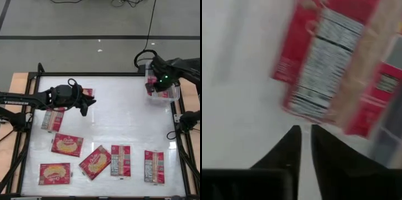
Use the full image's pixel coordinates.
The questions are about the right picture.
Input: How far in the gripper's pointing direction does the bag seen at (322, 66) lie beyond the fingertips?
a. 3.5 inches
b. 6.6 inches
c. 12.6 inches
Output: a.
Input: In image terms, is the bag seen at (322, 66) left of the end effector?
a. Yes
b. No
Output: b.
